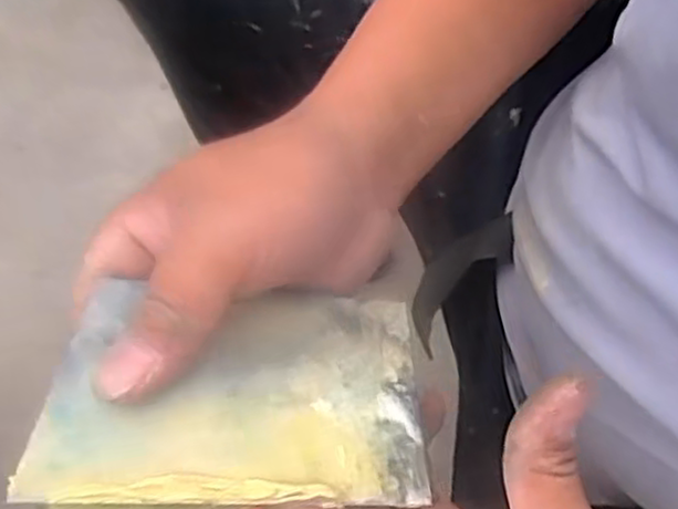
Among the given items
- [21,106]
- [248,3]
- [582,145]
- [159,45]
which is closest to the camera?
[582,145]

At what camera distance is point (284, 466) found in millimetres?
255

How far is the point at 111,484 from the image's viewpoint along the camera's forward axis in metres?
0.24

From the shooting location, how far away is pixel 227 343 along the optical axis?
27.0cm

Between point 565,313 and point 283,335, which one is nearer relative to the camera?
point 283,335

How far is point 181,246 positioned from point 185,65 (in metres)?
0.33

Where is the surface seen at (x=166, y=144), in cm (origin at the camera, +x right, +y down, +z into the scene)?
(-21.7, -13.8, 100.5)

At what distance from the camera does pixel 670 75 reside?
10.63 inches

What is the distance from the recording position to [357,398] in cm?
27.6

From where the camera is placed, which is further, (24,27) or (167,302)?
(24,27)

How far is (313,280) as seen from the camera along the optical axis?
284 mm

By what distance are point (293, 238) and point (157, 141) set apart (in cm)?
78.6

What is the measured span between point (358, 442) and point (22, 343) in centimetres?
72.5

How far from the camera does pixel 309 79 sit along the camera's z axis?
51.1 cm

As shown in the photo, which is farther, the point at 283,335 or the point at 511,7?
the point at 511,7

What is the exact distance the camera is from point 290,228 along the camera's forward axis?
256 millimetres

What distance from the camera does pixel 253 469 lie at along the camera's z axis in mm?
251

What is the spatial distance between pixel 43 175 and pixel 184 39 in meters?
0.53

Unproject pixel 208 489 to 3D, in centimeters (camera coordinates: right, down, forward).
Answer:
(-4.0, 7.2, 24.3)

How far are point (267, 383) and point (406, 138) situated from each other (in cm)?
10.8

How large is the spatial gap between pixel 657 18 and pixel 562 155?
0.356 ft

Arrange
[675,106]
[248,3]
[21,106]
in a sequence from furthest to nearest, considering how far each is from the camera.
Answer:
[21,106], [248,3], [675,106]

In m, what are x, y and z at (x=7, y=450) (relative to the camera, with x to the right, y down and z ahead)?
(-0.358, 0.212, 0.857)
